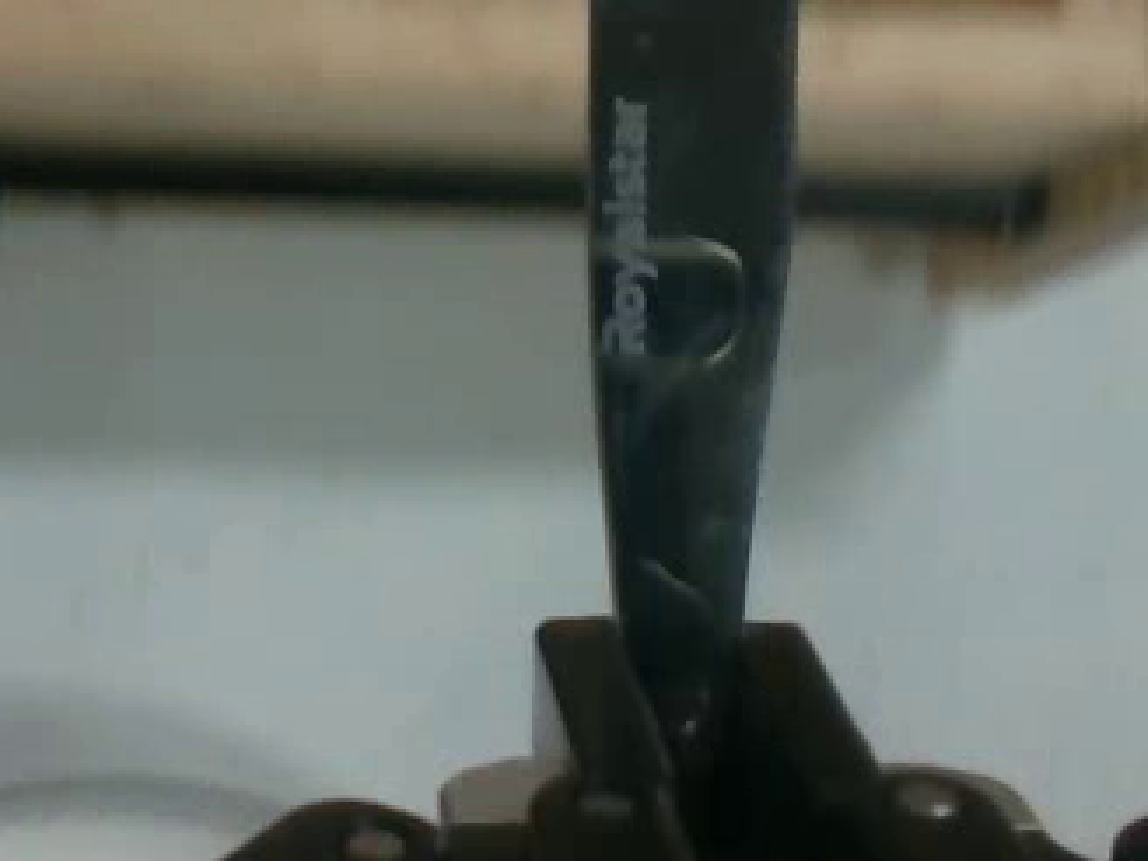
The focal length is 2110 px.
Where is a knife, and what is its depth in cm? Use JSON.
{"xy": [691, 113], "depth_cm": 16.8}
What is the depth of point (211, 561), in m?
0.419
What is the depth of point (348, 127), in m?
0.345
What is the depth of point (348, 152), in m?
0.360
